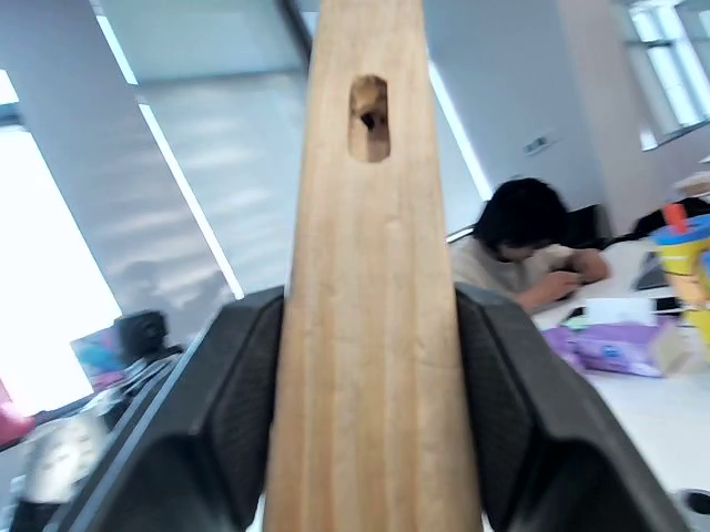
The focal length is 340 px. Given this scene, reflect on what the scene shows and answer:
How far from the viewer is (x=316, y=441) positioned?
0.064 metres

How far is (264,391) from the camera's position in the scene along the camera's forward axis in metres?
0.066

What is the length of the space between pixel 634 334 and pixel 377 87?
62.7 centimetres

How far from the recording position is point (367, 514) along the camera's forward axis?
0.199ft

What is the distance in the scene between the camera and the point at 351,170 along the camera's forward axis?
0.083m

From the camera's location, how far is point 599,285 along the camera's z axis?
0.987 m

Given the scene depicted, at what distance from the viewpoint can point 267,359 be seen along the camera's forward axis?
67 millimetres

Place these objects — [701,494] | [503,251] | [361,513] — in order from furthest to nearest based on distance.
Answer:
[503,251], [701,494], [361,513]

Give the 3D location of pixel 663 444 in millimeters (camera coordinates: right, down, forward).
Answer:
(352, 189, 384)

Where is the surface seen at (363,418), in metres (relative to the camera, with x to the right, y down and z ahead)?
(0.001, 0.027, 0.066)

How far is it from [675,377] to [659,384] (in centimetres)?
2.5

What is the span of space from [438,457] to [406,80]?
0.298ft

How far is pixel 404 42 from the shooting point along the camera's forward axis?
94 mm

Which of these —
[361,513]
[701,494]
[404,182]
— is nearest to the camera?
[361,513]

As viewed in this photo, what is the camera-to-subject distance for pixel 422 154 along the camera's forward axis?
8.3 centimetres

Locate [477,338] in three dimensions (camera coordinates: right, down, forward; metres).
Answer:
(0.023, 0.011, 0.065)

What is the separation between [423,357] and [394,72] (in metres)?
0.075

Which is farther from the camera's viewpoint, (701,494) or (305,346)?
(701,494)

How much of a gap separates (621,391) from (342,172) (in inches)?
24.25

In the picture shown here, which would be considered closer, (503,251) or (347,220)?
(347,220)

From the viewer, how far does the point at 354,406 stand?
0.066 meters

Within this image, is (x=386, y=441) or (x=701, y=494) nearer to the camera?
(x=386, y=441)
